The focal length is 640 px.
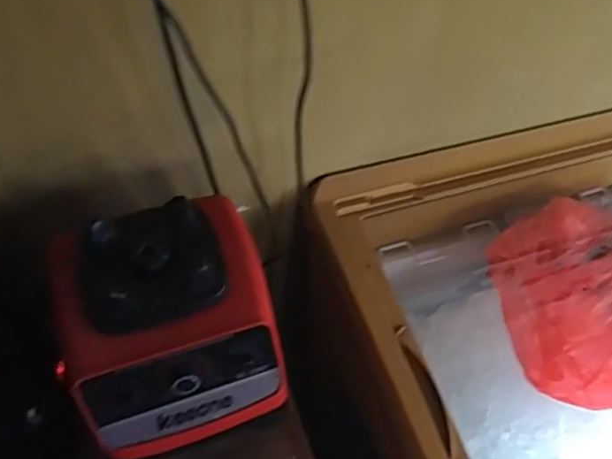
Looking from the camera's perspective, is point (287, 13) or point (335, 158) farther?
point (335, 158)

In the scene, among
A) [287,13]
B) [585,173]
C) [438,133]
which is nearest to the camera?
[287,13]

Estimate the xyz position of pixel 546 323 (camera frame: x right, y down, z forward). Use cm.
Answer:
(29.1, 11.3, 74.7)

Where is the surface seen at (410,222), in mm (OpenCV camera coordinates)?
(148, -10, 897)

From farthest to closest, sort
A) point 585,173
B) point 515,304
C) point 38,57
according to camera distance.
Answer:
point 585,173 > point 515,304 > point 38,57

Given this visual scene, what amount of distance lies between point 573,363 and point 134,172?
544 mm

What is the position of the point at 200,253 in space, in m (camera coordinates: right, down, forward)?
(-0.098, 0.023, 0.619)

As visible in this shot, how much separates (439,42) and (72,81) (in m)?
0.40

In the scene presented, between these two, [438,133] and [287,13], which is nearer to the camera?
[287,13]

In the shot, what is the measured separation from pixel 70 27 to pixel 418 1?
35.6 centimetres

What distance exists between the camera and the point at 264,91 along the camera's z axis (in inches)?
28.97

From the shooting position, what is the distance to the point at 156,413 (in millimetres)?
604

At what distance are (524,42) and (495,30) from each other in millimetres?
55

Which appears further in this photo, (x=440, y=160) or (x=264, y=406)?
(x=440, y=160)

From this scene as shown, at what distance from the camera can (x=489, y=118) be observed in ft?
2.85

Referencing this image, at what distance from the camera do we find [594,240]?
841mm

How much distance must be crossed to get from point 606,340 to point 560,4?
16.88 inches

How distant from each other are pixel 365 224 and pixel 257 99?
229 mm

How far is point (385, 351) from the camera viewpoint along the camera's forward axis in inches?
28.76

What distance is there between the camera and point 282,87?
0.74 m

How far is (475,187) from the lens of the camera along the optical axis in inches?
36.06

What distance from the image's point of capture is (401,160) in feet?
2.83

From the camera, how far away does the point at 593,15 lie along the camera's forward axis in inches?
32.72
